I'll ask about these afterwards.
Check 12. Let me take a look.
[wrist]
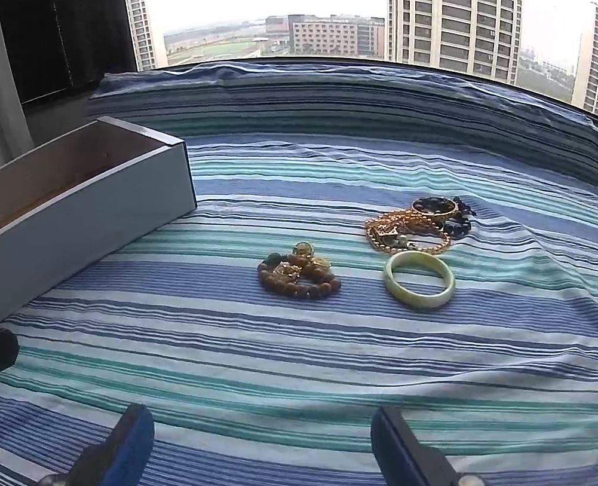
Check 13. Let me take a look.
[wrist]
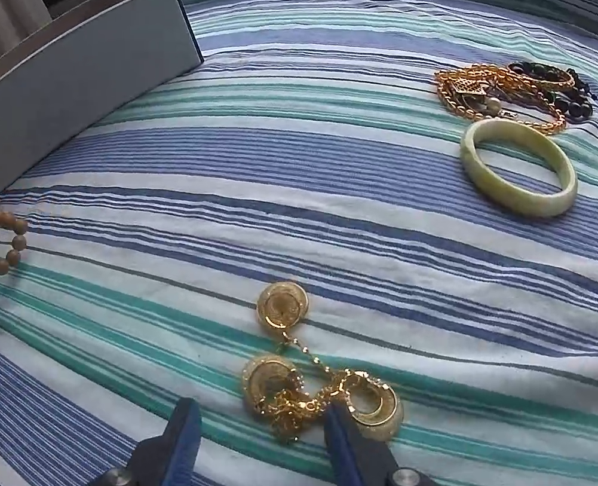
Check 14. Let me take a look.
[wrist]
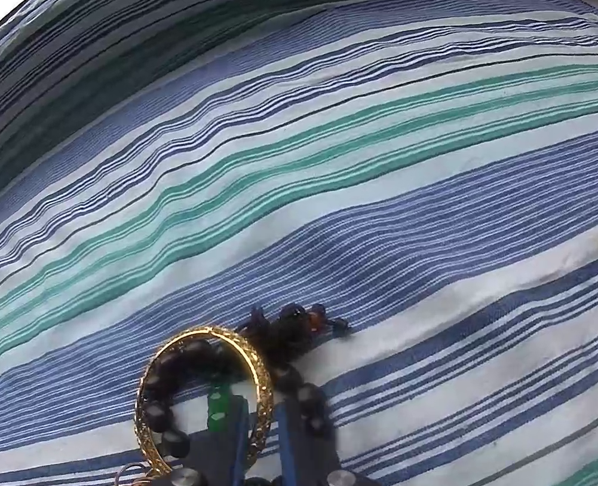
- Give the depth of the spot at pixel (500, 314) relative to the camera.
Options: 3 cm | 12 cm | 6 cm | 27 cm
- 12 cm
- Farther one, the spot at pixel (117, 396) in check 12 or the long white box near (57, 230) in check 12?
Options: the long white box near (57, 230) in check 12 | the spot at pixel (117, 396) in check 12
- the long white box near (57, 230) in check 12
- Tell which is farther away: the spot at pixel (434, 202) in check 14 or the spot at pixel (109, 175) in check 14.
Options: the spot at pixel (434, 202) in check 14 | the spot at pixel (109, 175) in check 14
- the spot at pixel (109, 175) in check 14
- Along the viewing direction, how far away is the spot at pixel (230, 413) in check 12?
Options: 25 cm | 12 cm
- 25 cm
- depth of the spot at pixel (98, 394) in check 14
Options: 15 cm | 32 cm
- 15 cm
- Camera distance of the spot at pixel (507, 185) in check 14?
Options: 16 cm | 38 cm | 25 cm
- 16 cm
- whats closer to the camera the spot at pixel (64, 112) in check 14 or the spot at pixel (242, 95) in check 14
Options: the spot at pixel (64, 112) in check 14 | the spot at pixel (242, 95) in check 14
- the spot at pixel (242, 95) in check 14
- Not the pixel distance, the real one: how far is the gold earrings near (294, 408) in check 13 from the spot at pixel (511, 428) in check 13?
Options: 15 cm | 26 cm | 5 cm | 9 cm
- 9 cm
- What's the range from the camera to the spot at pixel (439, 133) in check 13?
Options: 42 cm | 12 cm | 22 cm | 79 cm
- 22 cm
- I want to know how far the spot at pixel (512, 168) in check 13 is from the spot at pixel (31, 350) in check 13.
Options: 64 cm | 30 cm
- 30 cm
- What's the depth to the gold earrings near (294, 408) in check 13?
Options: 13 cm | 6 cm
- 13 cm
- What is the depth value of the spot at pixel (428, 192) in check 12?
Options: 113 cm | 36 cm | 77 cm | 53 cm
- 53 cm
